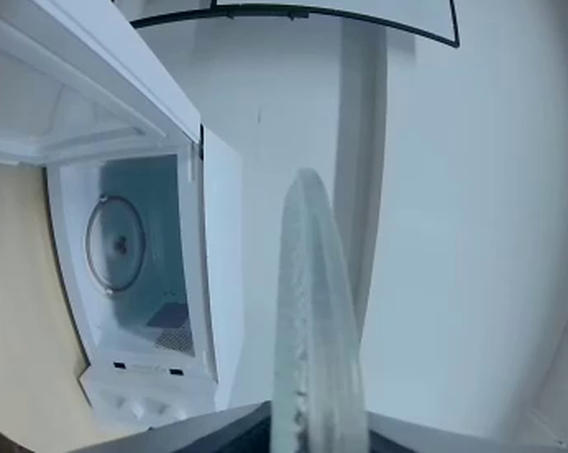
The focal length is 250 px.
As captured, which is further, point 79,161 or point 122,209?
point 122,209

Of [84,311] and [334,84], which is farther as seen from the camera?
[334,84]

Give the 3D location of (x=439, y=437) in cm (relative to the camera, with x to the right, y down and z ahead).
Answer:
(5.0, 6.4, 5.2)

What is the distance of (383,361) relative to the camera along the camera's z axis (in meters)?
0.990

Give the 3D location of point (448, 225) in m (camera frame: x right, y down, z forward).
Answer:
(0.701, -0.029, 0.952)

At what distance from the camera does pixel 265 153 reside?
1.037 m

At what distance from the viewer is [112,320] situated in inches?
14.62

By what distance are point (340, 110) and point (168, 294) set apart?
968 mm

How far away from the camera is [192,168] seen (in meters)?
0.277

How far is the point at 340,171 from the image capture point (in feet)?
3.460

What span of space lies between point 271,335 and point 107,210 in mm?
923

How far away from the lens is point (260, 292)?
107.3 centimetres

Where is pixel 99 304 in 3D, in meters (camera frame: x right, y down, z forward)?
(-0.313, 0.117, 0.347)

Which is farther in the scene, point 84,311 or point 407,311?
point 407,311

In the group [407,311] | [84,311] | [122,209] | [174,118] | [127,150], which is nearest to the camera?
[174,118]

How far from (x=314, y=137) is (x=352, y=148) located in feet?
0.545

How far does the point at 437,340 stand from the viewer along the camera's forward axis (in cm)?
98.8

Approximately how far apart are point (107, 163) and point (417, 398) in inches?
61.80

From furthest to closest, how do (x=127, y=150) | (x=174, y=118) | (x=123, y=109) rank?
(x=127, y=150), (x=174, y=118), (x=123, y=109)

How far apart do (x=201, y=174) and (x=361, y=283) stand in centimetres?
92.7

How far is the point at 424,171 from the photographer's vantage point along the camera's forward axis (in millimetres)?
937

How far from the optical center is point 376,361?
3.245ft

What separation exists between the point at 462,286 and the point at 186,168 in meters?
1.208
